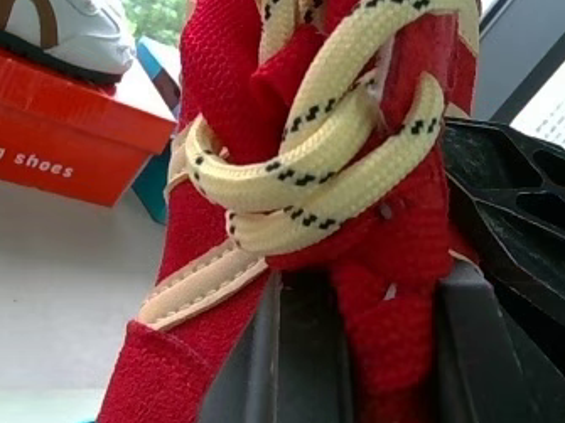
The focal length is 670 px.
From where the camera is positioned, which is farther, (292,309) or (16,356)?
(16,356)

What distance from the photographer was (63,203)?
20.09 inches

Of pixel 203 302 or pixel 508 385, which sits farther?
pixel 203 302

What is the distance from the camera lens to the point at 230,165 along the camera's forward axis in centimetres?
8.1

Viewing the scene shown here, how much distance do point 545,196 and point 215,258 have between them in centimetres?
5.4

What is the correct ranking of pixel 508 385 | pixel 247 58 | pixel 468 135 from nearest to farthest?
1. pixel 508 385
2. pixel 247 58
3. pixel 468 135

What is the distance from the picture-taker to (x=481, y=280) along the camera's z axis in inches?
2.96

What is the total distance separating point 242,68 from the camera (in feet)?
0.278

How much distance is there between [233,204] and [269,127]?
1.2cm

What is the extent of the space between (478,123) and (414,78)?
0.144 feet

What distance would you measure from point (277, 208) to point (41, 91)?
0.411 m

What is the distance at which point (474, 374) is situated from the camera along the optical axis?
0.064m

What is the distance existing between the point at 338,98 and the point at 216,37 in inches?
0.88

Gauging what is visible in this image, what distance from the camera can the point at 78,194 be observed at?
51.8cm

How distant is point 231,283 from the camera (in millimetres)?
98

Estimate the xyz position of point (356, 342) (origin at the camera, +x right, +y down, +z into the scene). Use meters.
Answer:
(0.008, 0.014, 0.072)

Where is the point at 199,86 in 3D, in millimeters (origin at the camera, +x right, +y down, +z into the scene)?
(-11, -16, 87)

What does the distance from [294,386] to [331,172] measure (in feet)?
0.078

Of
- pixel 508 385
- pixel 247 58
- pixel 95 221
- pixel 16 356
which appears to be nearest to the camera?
pixel 508 385

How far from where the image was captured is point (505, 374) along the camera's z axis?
0.064 meters

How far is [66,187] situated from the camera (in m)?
0.509

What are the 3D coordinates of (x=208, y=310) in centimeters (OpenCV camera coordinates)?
(-1.1, 1.5, 10.3)

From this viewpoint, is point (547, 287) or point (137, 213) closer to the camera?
point (547, 287)
